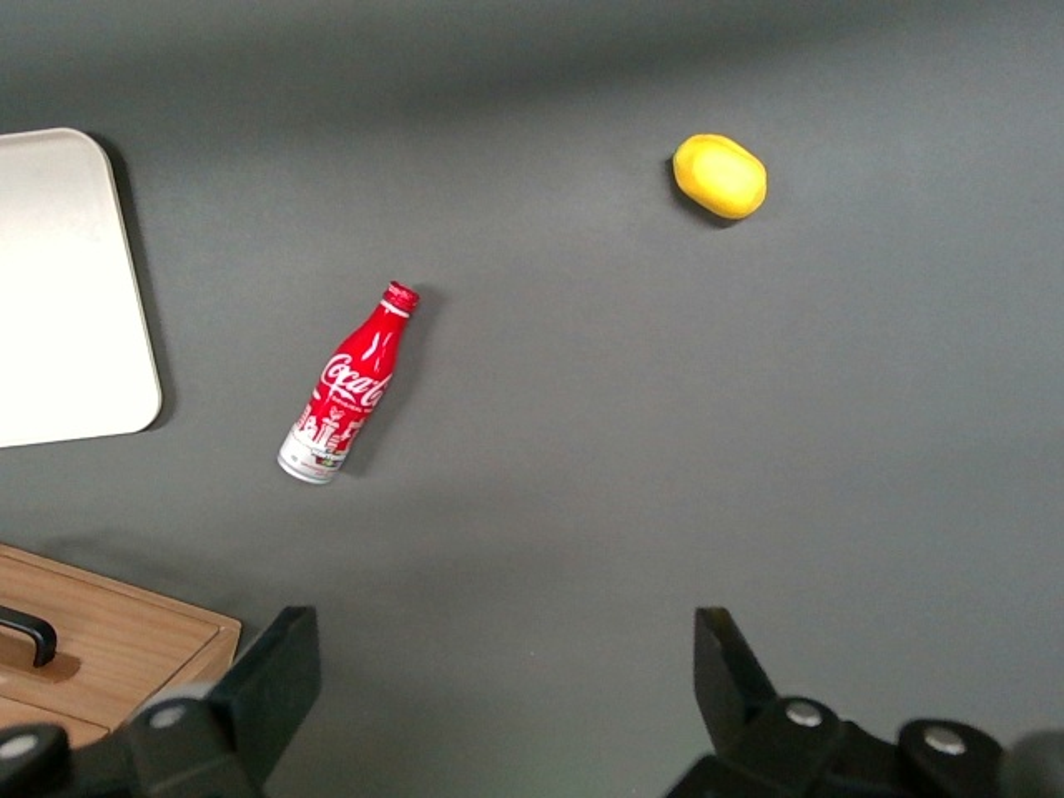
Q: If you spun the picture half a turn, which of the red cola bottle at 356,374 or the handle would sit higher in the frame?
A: the handle
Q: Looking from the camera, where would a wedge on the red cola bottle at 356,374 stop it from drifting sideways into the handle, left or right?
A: left
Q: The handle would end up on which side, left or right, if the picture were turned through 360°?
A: left
